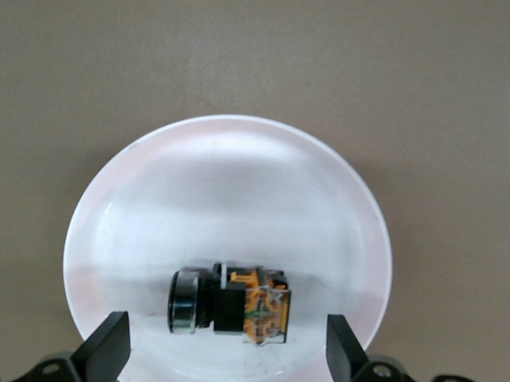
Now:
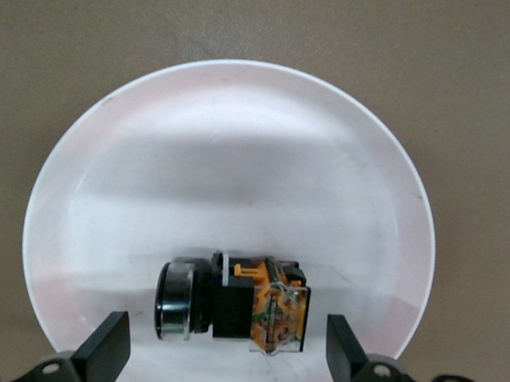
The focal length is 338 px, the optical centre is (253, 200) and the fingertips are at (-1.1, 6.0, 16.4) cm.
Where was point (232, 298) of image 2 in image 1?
[229, 299]
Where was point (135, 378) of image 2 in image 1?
[148, 370]
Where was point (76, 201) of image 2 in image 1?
[104, 222]
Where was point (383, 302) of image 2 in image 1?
[353, 303]
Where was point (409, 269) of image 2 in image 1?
[372, 276]
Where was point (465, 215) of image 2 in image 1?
[419, 231]
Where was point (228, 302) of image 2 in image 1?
[226, 302]
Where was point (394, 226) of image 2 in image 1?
[360, 241]
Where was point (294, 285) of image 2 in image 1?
[278, 288]
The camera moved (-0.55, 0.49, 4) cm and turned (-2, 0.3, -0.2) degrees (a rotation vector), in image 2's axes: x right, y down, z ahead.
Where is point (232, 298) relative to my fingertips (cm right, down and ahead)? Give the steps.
In image 1: (229, 299)
Lens distortion: small
Without the rotation = (229, 299) rotated by (2, -0.3, 0.2) degrees = (227, 286)
Shift in y = 286 - 298 = -12 px
Pixels from centre = 286 - 200 = 86 px
Depth = (focal length * move down - pixels from centre * move ahead) / shift = (338 * 0.49 - 86 * 4) / (-12) = (165.62 - 344) / (-12) = -178.38 / (-12) = 14.9 cm
Right of the camera = (x - centre x) * depth / focal length = (232 - 253) * 14.9 / 338 = -0.9 cm
Down from the camera = (y - centre y) * depth / focal length = (298 - 200) * 14.9 / 338 = 4.3 cm
Offset = (right, down, depth) - fingertips = (-0.9, 4.3, 14.9) - (-1.1, 6.0, 16.4) = (0.2, -1.7, -1.5) cm
If I closed now, would that point be between the fingertips? no
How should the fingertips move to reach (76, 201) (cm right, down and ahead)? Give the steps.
In image 1: (104, 222)
Lens distortion: small
Without the rotation = (104, 222) rotated by (2, -0.3, 0.2) degrees = (102, 210)
Shift in x = 102 - 76 = 26 px
Pixels from centre = 102 - 253 = -151 px
Depth = (focal length * move right - pixels from centre * move ahead) / shift = (338 * (-0.55) - (-151) * 4) / 26 = (-185.9 - (-604)) / 26 = 418.1 / 26 = 16.1 cm
Right of the camera = (x - centre x) * depth / focal length = (76 - 253) * 16.1 / 338 = -8.4 cm
Down from the camera = (y - centre y) * depth / focal length = (201 - 200) * 16.1 / 338 = 0.0 cm
Offset = (right, down, depth) - fingertips = (-8.4, 0.0, 16.1) - (-1.1, 6.0, 16.4) = (-7.3, -6.0, -0.3) cm
If I closed now, would that point be between the fingertips? no
